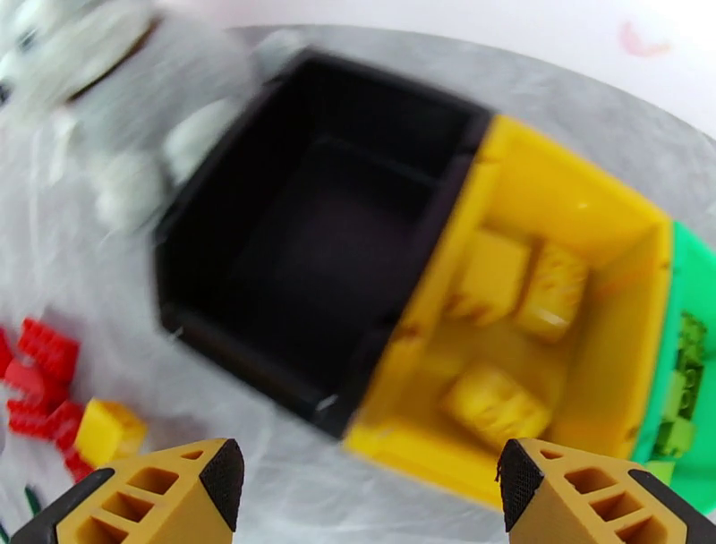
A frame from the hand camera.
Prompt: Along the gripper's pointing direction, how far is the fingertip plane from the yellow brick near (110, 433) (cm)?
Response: 4.8 centimetres

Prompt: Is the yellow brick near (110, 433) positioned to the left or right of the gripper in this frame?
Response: Left

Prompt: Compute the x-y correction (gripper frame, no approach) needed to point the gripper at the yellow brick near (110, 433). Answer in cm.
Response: 15.4 centimetres left / 7.5 centimetres down

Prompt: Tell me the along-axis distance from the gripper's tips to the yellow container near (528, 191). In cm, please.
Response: 14.3 centimetres

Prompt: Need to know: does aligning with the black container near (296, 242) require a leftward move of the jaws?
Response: Yes

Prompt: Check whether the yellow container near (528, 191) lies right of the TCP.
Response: Yes

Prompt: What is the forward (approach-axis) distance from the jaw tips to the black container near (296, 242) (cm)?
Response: 15.9 centimetres

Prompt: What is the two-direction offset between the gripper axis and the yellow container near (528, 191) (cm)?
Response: 9.1 centimetres right / 3.5 centimetres up

